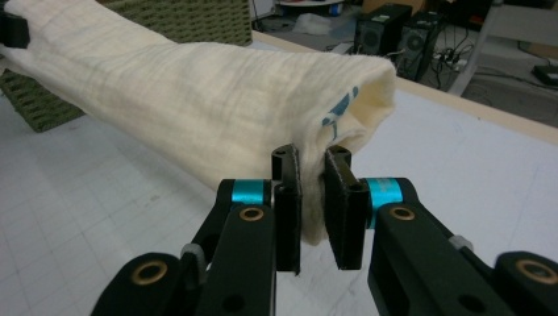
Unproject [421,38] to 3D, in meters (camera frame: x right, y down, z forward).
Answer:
(0.750, -0.622, 1.489)

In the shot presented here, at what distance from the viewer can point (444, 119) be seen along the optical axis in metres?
0.352

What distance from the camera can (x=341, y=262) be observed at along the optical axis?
0.082 meters

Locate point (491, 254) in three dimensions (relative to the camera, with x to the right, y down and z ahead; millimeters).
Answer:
(166, 76, 221)

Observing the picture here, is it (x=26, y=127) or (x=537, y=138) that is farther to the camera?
(x=26, y=127)

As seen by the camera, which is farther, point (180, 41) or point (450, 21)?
point (450, 21)

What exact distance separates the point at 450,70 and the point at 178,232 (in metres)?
2.040

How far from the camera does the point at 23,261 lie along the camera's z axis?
230 millimetres

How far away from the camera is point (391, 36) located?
61.87 inches

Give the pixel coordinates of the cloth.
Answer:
(198, 92)

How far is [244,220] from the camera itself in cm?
6.5

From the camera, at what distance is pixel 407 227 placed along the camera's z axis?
0.063 meters

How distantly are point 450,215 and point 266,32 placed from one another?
249.3 cm

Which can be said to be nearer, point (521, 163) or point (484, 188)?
point (484, 188)

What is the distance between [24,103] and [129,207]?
205 millimetres

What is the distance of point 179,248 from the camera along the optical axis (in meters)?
0.234

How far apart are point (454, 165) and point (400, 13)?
1585mm

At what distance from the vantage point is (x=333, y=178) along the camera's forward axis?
87mm
